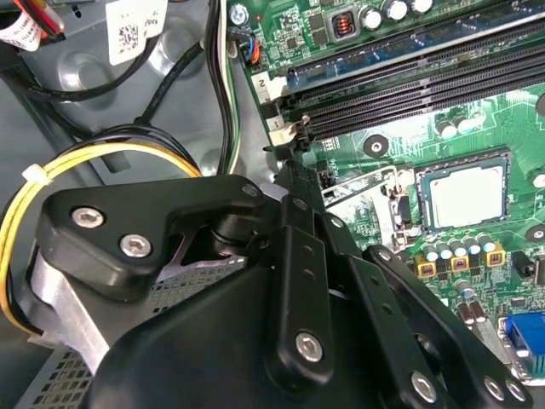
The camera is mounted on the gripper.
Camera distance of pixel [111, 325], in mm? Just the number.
68
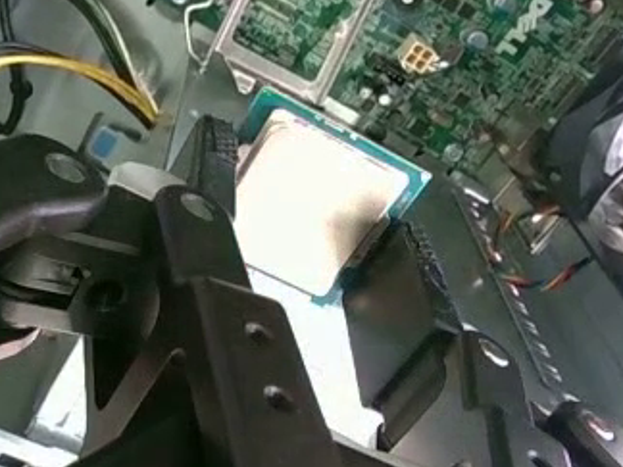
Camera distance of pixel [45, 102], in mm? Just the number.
322
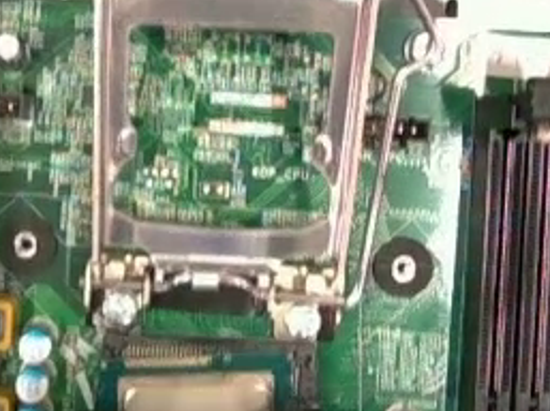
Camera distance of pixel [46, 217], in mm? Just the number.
167
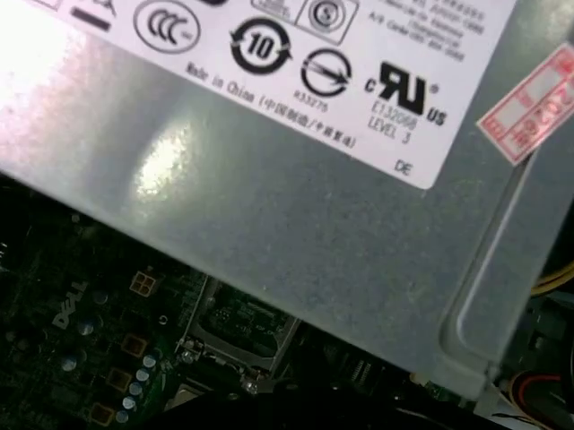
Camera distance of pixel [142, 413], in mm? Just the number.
179
